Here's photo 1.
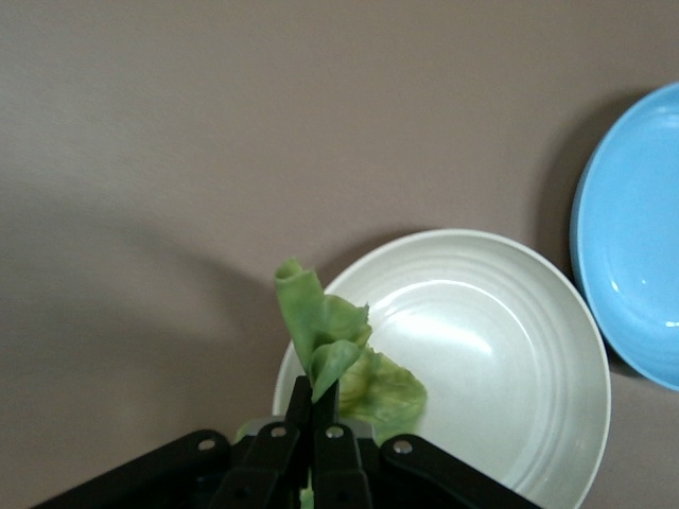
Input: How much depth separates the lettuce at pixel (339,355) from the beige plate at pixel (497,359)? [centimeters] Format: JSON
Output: {"value_cm": 10}
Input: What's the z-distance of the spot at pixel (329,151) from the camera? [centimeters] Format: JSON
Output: {"value_cm": 23}
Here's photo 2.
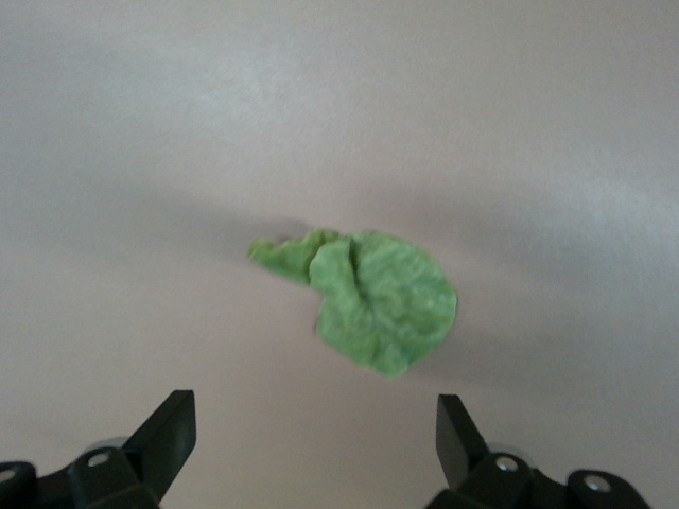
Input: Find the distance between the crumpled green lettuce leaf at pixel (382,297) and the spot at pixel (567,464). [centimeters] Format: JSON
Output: {"value_cm": 20}
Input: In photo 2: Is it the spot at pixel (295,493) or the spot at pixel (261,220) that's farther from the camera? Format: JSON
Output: {"value": "spot at pixel (295,493)"}
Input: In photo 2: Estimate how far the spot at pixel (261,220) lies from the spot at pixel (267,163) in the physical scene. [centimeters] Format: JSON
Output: {"value_cm": 4}
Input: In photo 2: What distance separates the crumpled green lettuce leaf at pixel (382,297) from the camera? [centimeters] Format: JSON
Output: {"value_cm": 29}
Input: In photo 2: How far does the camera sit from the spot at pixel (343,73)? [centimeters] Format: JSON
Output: {"value_cm": 26}
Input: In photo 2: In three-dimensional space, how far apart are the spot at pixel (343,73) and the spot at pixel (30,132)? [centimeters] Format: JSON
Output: {"value_cm": 23}
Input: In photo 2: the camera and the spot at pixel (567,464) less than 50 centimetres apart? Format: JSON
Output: {"value": true}
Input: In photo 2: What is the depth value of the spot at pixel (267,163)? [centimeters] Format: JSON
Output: {"value_cm": 28}
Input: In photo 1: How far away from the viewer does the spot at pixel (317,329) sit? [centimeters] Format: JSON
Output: {"value_cm": 16}
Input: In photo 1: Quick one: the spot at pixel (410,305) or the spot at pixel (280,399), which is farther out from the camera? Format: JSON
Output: {"value": "spot at pixel (410,305)"}
